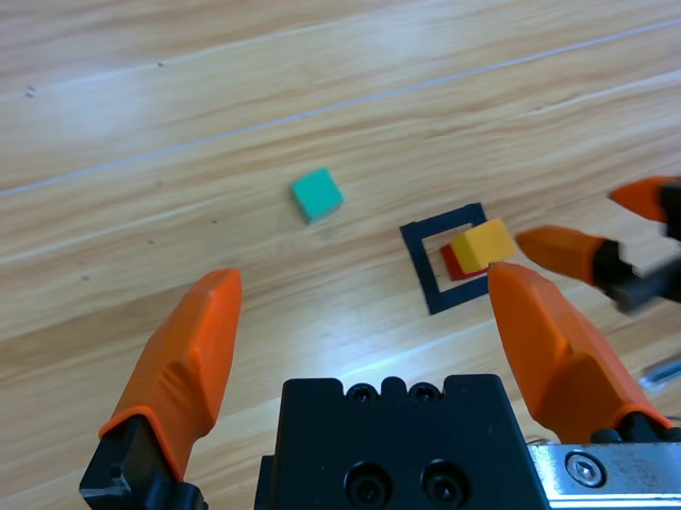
Q: In the real world, how wide is the green cube near <317, 193>? Round it. Use a full sentence.
A: The width across the green cube near <317, 193> works out to 4 cm.
Q: How far does the camera sit from the green cube near <317, 193>? Round it. Use a full sentence.
A: Along the camera's viewing axis, the green cube near <317, 193> is 42 cm out.
